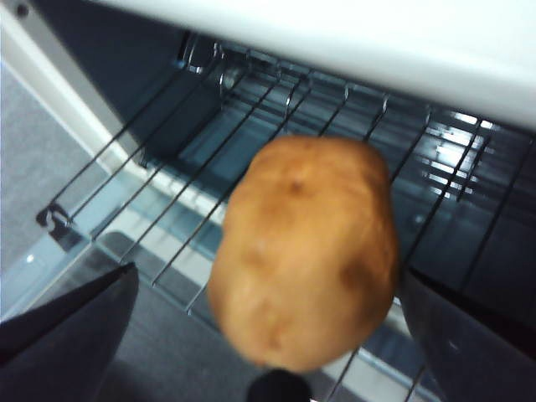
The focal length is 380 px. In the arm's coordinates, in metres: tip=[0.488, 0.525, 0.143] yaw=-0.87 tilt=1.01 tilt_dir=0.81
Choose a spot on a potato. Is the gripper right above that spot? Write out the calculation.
Potato: at (306, 252)
Going straight down, the gripper lands at: (274, 272)
Offset right in the picture: about 0.012 m
Offset up in the picture: about -0.004 m
Picture right, in the arm's axes = (cos(yaw), sin(yaw)) = (cos(-0.87), sin(-0.87)) = (0.645, -0.764)
Picture up, in the arm's axes = (-sin(yaw), cos(yaw)) = (0.764, 0.645)
Move = offset right * picture right + offset up * picture up = 0.012 * (0.645, -0.764) + (-0.004) * (0.764, 0.645) = (0.005, -0.012) m
Goal = tip + move = (0.488, 0.525) + (0.005, -0.012) = (0.493, 0.513) m
Distance to move = sqrt(0.005^2 + (-0.012)^2) = 0.013 m
Lined up (within 0.02 m)? 0.013 < 0.02, so yes
